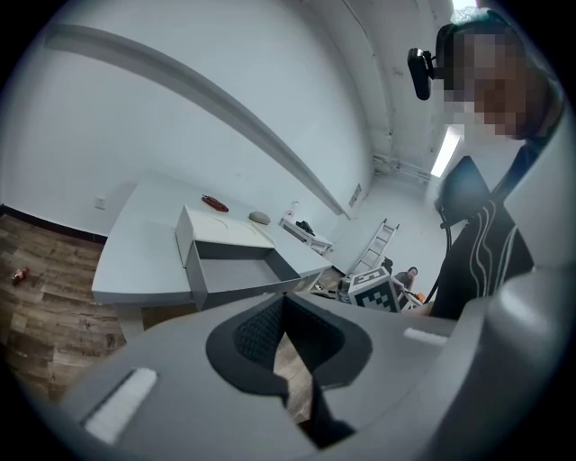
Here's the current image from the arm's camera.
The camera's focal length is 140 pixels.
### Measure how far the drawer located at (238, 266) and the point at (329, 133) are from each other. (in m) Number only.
1.91

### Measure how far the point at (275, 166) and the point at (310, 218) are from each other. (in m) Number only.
1.23

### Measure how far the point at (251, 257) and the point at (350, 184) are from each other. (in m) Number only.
2.75

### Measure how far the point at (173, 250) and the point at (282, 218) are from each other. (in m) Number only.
1.71

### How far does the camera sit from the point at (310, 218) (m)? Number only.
2.42

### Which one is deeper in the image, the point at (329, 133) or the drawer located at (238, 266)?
point at (329, 133)

